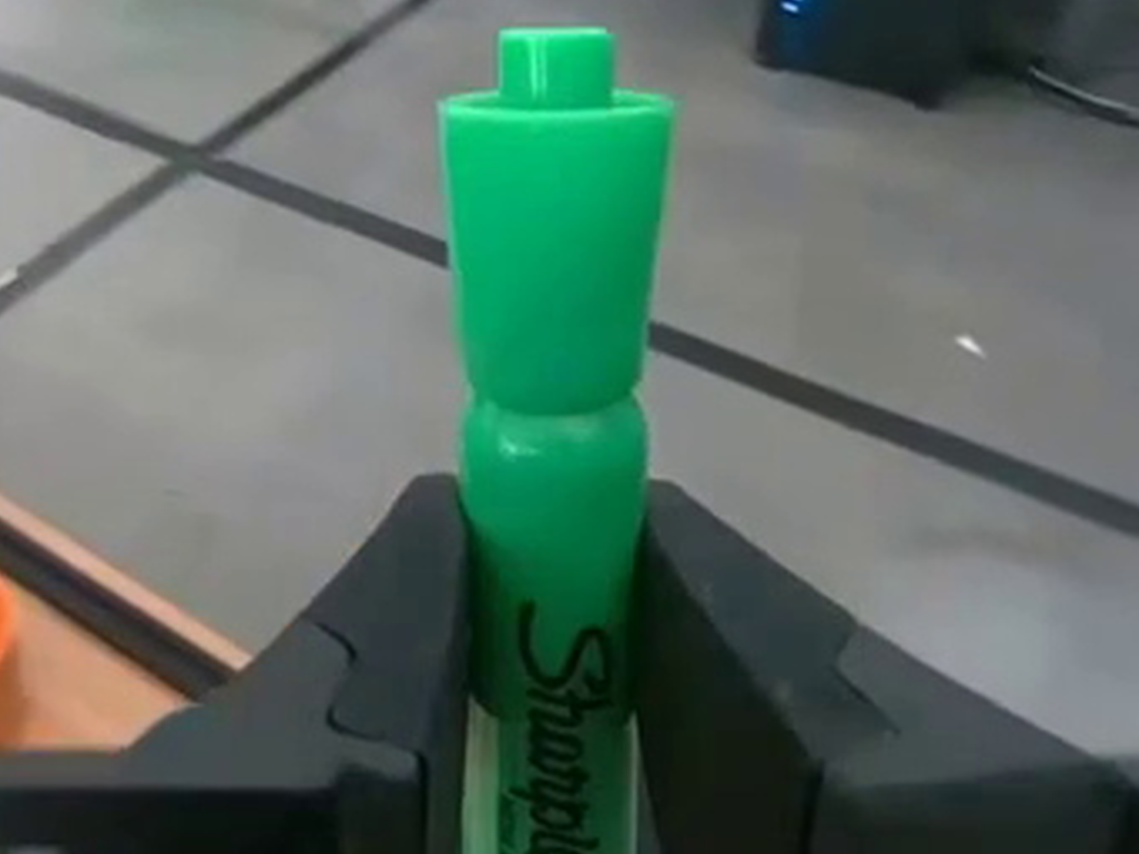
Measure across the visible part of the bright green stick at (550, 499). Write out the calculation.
Real size ≈ 1.6 cm
Edge pixels: (460, 499), (644, 499)
Size in the image = 644 - 460 = 184 px
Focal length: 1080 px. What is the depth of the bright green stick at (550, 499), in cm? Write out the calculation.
Distance = focal length · real size / size in the image = 1080 · 1.6 / 184 = 9.4 cm
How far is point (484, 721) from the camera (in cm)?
9.9
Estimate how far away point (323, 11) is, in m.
3.048
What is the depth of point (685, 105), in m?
2.641
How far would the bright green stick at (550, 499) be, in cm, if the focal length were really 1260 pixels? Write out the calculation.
Distance = focal length · real size / size in the image = 1260 · 1.6 / 184 = 11.0 cm
